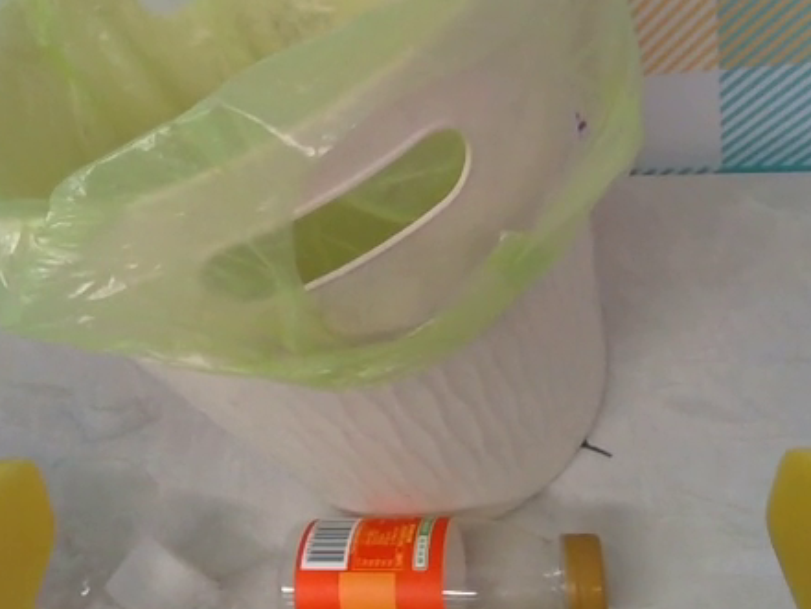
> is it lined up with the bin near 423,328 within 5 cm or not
no
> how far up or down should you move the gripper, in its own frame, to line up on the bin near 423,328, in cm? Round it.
7 cm down
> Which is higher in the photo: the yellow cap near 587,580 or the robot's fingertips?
the robot's fingertips
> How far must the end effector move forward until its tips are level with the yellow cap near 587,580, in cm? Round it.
15 cm
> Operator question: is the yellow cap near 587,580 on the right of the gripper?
yes
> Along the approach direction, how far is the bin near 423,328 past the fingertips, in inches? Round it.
5 in
